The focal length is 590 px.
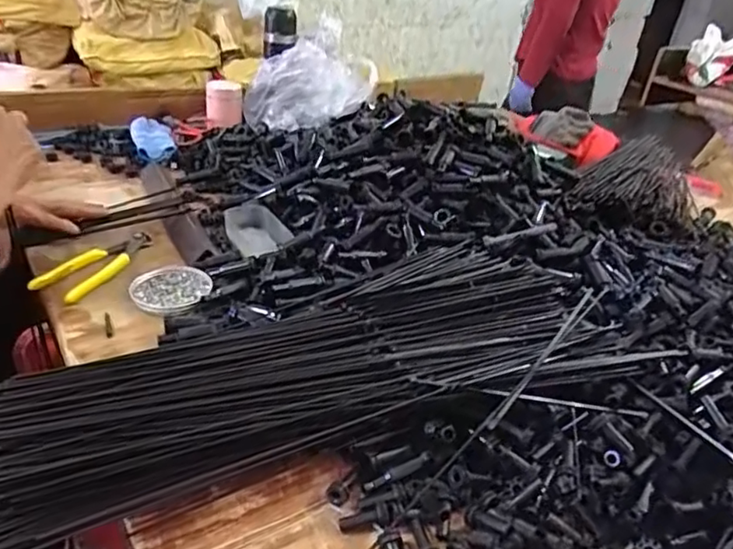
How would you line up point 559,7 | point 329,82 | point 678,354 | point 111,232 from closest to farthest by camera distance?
point 678,354 < point 111,232 < point 329,82 < point 559,7

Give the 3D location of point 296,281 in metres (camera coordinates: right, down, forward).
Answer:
(-0.081, 0.008, 0.693)

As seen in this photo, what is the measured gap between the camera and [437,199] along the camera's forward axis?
0.820m

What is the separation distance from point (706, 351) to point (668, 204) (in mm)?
406

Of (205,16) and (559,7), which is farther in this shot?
(205,16)

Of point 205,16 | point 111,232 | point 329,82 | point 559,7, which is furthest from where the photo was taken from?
point 205,16

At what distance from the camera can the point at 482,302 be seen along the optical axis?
600mm

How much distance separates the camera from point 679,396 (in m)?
0.545

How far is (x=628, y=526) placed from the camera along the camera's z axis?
470mm

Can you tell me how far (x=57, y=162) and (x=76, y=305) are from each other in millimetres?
408

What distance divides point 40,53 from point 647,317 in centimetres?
212.3

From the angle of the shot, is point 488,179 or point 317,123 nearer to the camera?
point 488,179

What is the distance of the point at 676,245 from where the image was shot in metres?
0.820

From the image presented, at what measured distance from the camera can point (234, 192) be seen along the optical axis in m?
0.912

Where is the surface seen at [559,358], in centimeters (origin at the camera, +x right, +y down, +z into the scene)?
(17.9, 7.8, 55.0)

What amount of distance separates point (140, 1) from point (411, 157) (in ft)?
4.856

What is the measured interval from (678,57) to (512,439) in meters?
2.081

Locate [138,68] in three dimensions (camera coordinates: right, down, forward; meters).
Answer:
(-0.761, -0.689, 1.973)

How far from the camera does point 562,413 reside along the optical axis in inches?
20.57

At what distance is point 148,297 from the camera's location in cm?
68.1

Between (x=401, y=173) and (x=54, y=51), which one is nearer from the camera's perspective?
(x=401, y=173)

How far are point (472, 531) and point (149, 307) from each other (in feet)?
1.380

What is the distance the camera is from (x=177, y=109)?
3.697ft
